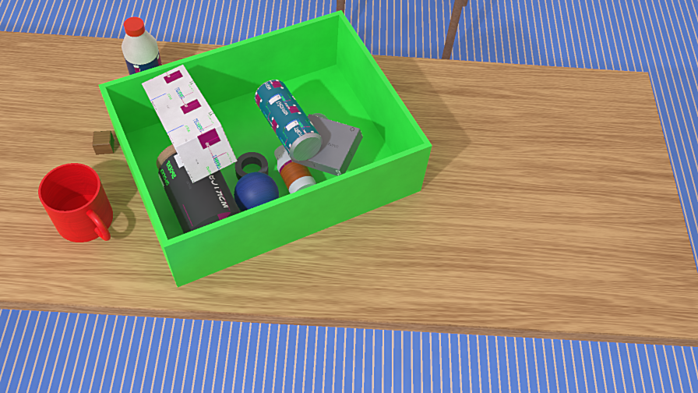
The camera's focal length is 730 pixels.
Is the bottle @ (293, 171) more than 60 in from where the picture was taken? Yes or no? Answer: no
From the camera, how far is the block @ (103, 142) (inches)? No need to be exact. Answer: I'd say 45 in.
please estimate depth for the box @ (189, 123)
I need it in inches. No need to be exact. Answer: The box @ (189, 123) sits about 38 in away.
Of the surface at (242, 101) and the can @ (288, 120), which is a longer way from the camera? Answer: The surface at (242, 101) is further.
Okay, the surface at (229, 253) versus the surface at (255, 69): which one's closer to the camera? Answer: The surface at (229, 253), by the look of it.
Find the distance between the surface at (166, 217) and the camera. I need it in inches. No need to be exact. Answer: Estimated at 43 in.
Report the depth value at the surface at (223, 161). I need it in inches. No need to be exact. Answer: Roughly 39 in from the viewpoint.
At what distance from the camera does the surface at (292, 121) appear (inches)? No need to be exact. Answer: That's 41 in.
